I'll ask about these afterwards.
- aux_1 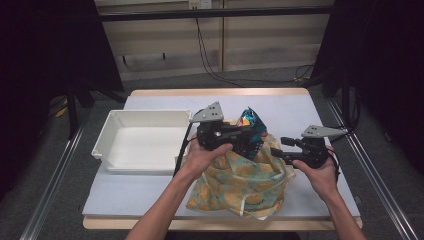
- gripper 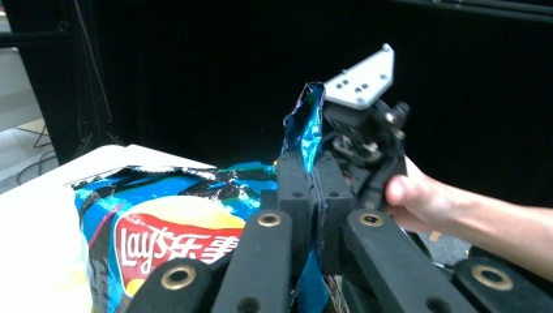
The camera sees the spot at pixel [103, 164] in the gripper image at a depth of 0.47 m.
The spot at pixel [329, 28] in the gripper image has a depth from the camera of 1.06 m.
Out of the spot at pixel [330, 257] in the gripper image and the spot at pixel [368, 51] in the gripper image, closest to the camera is the spot at pixel [330, 257] in the gripper image.
